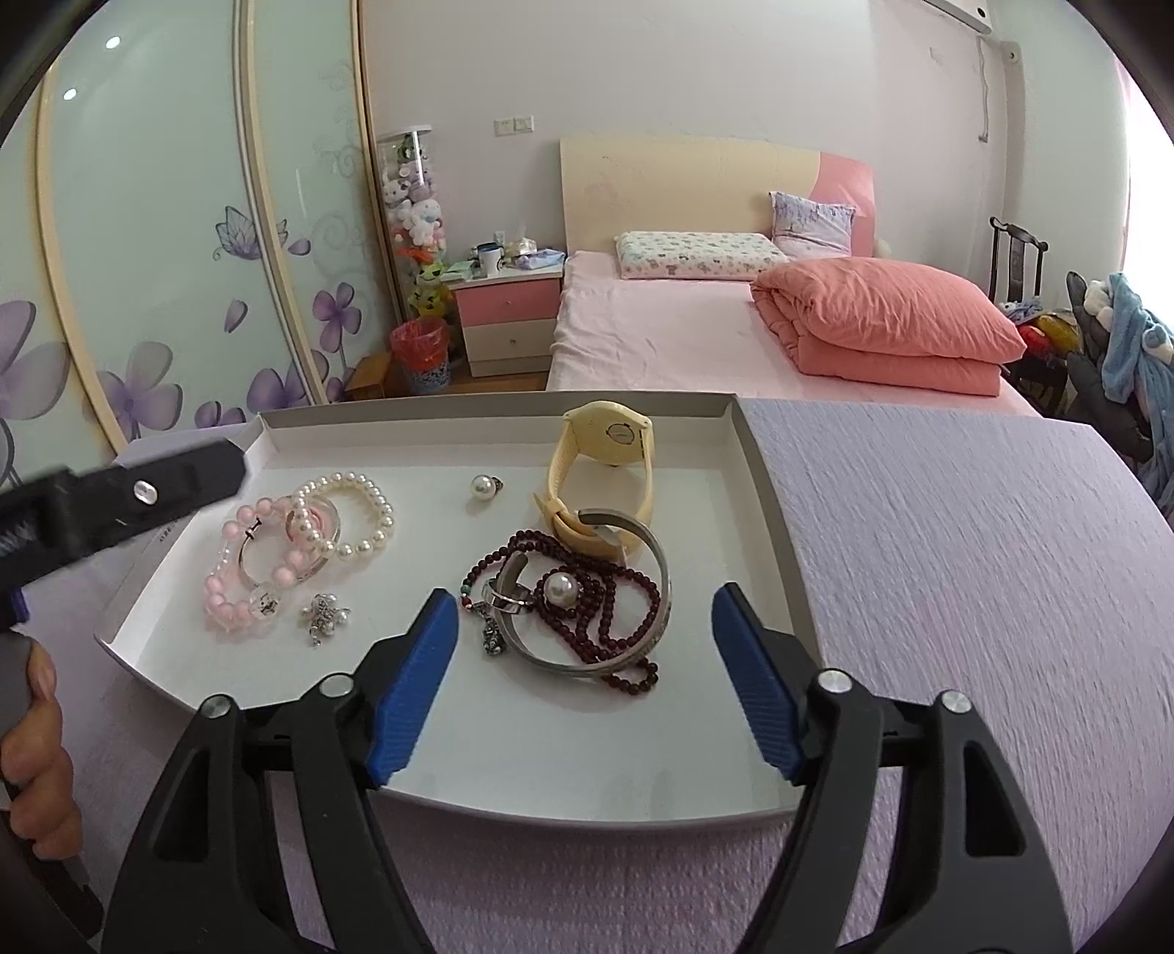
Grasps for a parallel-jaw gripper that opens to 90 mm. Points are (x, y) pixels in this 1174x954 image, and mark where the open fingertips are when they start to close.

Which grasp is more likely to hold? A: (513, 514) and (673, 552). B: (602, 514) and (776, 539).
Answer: A

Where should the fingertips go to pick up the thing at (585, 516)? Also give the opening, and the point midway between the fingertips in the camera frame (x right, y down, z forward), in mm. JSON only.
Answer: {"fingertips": [[510, 528], [686, 561]], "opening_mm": 79, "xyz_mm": [4, 29, 191]}

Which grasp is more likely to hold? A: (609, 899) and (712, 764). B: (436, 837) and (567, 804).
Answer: A

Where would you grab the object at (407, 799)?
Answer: [[585, 871], [590, 794]]

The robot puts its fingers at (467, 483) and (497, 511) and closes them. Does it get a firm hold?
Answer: Yes

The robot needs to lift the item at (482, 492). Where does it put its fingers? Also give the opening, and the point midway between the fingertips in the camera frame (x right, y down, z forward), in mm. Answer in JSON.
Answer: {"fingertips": [[475, 473], [506, 514]], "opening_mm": 39, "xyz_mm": [-49, 8, 228]}

